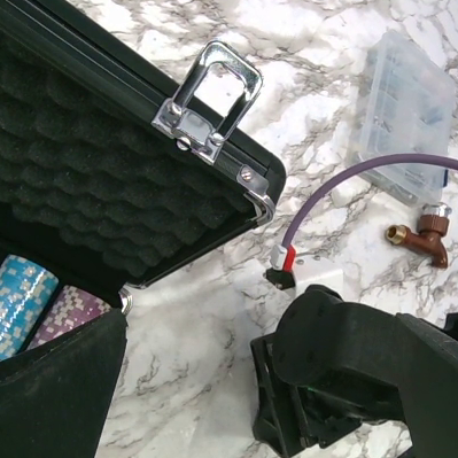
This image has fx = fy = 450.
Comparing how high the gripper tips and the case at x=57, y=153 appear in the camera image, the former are lower.
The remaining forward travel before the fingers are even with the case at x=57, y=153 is 0.117 m.
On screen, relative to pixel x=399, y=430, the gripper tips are higher.
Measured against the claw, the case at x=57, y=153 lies left.
